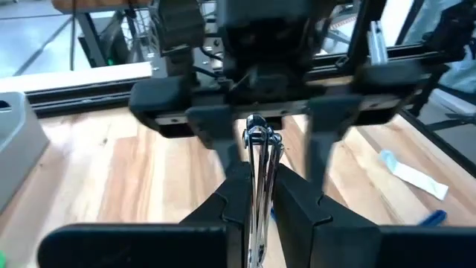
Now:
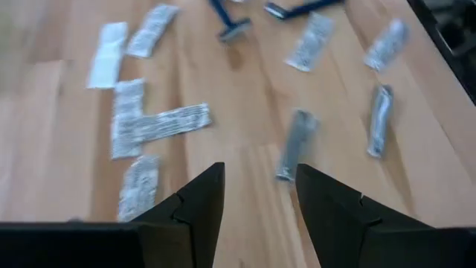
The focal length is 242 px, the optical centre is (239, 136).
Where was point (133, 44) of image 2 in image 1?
out of view
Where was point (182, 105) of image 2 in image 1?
out of view
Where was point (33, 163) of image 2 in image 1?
out of view
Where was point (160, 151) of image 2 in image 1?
out of view
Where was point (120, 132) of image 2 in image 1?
out of view
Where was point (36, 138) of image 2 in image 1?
out of view
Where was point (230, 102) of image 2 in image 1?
out of view
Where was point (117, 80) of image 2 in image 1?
out of view
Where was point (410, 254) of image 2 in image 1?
on the gripper
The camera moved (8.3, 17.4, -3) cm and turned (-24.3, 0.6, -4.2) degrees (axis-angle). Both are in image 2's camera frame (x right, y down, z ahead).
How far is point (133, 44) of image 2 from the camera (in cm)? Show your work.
Same point in image 1: out of view, so can't triangulate
Estimated depth ≈ 28.1 cm
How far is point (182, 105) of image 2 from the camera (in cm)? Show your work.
Same point in image 1: out of view, so can't triangulate
Estimated depth ≈ 25.2 cm
